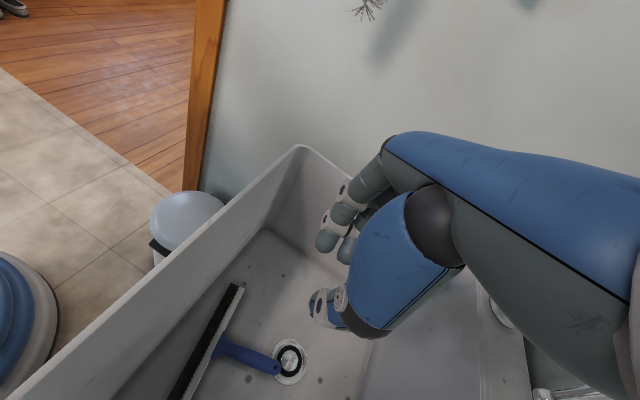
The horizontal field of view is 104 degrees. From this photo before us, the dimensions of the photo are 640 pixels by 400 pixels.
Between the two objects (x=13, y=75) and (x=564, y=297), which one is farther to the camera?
(x=13, y=75)

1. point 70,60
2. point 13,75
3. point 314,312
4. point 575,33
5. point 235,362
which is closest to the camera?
point 314,312

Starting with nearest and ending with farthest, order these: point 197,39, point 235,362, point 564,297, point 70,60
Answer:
point 564,297
point 235,362
point 197,39
point 70,60

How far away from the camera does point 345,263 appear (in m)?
0.28

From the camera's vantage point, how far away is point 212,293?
23.00 inches

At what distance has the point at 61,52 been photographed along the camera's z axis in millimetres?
1444

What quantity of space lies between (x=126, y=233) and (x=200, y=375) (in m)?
0.85

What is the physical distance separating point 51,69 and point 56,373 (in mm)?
1859

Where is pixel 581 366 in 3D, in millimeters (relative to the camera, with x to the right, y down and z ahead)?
(69, 44, 67)

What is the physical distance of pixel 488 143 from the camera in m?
0.49

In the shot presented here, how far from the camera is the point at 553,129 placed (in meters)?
0.44

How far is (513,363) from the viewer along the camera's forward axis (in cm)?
44.9

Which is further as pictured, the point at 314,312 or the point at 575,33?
the point at 575,33

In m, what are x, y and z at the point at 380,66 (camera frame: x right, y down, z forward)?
(0.118, -0.260, 0.491)

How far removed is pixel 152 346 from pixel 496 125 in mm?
752

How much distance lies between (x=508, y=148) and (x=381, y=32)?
32.3 cm

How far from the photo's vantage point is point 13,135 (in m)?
1.09

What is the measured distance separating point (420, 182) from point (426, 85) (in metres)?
0.43

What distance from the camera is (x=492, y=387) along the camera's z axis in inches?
15.77

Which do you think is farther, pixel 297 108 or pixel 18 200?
pixel 18 200

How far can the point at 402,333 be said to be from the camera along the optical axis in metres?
0.62

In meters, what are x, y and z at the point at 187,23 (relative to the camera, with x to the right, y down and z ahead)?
(-1.146, -1.526, 2.182)

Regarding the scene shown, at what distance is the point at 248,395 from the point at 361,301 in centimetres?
52.9
